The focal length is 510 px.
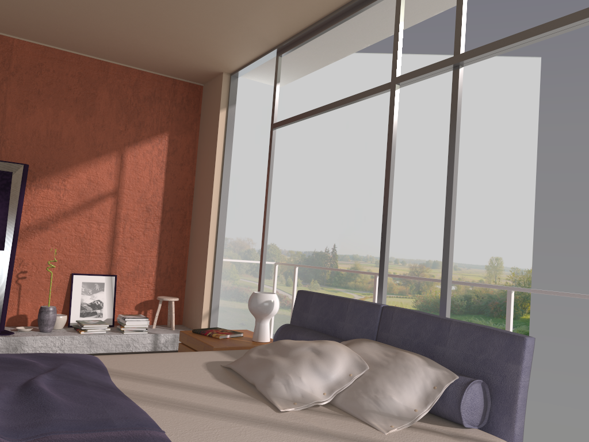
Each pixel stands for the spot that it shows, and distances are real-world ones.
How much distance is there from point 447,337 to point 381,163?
806 inches

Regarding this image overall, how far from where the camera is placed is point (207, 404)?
203cm

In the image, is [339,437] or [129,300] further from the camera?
[129,300]

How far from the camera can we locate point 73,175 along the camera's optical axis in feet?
17.7

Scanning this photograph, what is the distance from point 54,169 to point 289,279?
17559 mm

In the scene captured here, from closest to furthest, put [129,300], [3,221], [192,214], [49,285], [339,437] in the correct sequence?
[339,437] < [3,221] < [49,285] < [129,300] < [192,214]

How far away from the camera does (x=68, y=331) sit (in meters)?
5.01

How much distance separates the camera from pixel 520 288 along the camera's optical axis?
3.34 meters

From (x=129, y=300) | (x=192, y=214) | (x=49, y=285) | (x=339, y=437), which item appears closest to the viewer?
(x=339, y=437)

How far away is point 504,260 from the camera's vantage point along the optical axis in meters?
21.4

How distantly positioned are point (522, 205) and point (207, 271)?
1908 centimetres

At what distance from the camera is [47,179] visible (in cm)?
526

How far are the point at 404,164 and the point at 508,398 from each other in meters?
20.8

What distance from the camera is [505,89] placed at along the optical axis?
21.9 metres

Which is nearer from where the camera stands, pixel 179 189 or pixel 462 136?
pixel 179 189

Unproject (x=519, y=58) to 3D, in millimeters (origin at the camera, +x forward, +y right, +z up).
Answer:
(21903, 9669, 6977)

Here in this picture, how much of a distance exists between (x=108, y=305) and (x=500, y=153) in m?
19.8

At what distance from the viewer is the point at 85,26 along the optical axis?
187 inches

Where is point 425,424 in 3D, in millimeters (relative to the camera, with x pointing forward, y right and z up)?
(1975, 509, -787)

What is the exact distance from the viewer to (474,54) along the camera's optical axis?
287 centimetres

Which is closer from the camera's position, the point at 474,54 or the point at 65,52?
the point at 474,54

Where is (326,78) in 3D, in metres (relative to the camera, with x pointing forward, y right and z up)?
(22.89, 1.43, 6.39)

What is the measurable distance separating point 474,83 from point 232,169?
11.3 meters
